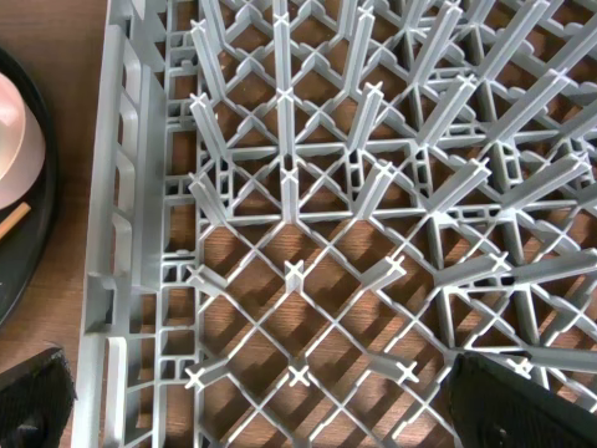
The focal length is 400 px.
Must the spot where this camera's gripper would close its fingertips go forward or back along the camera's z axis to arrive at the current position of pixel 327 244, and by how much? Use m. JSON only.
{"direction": "forward", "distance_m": 0.193}

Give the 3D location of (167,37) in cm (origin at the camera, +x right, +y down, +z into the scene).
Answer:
(-11.5, -16.2, 34.1)

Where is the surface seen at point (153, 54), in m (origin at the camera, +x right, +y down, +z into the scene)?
(-0.115, -0.135, 0.309)

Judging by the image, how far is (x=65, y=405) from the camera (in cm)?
8.9

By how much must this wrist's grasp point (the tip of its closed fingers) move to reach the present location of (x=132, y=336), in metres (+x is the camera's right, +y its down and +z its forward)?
(-0.093, 0.034, 0.145)

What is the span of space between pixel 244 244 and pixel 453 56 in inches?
8.95

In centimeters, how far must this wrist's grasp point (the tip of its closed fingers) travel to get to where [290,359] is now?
19.7

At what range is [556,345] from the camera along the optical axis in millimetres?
291

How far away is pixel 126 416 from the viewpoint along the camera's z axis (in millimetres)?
226

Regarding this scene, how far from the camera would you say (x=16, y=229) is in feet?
1.013

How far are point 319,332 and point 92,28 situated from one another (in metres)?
0.346

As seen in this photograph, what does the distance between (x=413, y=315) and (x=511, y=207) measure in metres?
0.103

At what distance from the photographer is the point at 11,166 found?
0.898 ft

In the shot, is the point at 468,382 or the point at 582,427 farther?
the point at 468,382

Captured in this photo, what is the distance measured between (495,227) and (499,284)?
4.3 cm

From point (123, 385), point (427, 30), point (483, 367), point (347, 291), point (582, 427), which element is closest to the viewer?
point (582, 427)

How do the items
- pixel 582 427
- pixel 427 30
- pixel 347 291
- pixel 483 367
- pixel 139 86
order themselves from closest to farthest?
pixel 582 427 < pixel 483 367 < pixel 139 86 < pixel 347 291 < pixel 427 30

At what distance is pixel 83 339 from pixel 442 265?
0.232 metres

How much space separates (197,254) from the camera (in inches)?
11.51

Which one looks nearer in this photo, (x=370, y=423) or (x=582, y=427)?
(x=582, y=427)

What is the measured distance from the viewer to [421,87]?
33.1 cm

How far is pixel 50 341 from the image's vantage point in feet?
0.958

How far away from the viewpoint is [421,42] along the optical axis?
13.85 inches

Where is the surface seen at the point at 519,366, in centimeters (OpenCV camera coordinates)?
(14.3, 9.3, 27.5)

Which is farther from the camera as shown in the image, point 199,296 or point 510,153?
point 510,153

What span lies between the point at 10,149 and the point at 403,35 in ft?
1.067

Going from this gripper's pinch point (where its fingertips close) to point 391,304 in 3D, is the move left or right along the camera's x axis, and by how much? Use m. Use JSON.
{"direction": "right", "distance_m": 0.072}
